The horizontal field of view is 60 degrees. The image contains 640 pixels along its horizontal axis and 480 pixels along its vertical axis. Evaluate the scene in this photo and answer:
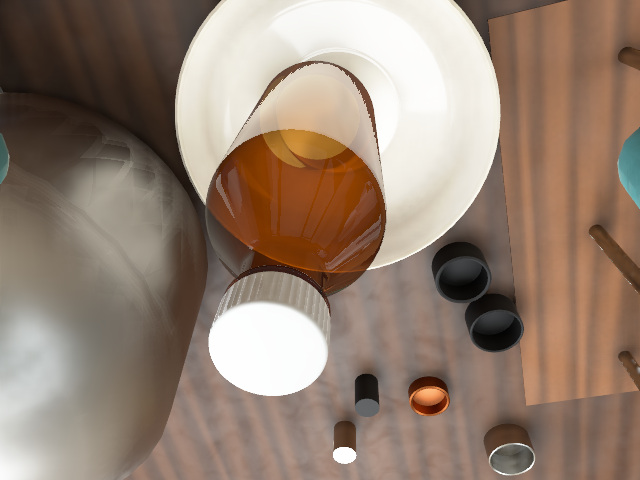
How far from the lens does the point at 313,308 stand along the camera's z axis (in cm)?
15.4

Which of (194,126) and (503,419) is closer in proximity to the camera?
(194,126)

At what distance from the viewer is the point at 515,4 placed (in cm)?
33.6

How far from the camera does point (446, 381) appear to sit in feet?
1.559

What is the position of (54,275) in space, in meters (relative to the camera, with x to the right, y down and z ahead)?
(-0.124, 0.017, 0.260)

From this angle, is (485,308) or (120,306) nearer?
(120,306)

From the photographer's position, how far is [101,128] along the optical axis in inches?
14.30

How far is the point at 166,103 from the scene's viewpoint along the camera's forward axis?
37.6cm

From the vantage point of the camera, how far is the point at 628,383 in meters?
0.463

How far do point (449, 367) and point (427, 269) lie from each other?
99 mm

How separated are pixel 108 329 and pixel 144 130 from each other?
0.536 ft

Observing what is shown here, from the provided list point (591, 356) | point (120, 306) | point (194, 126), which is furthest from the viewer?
point (591, 356)

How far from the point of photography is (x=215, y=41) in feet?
1.048

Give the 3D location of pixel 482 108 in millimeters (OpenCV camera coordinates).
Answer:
(95, -77, 326)

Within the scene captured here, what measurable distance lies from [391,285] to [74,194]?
24.1 centimetres

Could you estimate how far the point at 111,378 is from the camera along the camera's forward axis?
10.99 inches

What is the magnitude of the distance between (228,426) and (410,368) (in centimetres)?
17.8

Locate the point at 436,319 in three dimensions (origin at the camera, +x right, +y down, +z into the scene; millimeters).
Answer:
(93, 64, 446)

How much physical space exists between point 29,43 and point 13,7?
0.022m

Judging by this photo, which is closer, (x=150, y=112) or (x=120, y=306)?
(x=120, y=306)

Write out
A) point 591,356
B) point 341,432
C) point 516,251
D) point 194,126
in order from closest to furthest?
point 194,126 → point 516,251 → point 591,356 → point 341,432

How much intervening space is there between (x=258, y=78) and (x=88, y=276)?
0.163 meters

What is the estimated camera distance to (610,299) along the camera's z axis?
16.80 inches
